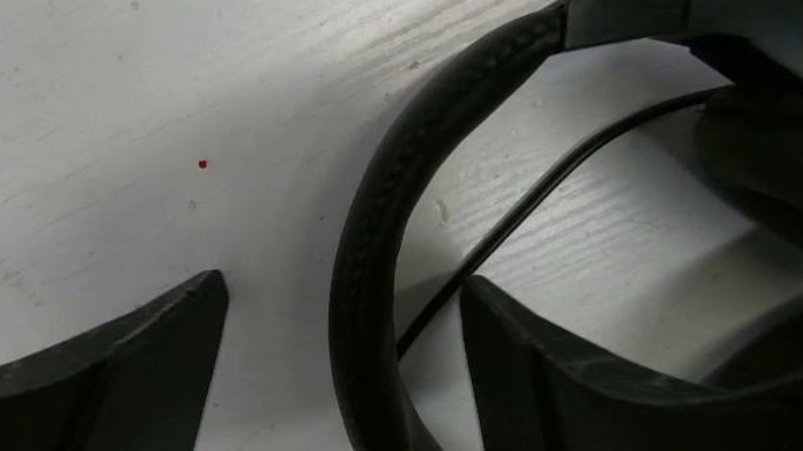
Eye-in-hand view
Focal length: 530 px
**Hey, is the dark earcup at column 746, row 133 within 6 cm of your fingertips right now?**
No.

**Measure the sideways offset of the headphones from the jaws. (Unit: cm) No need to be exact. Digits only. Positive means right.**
+8

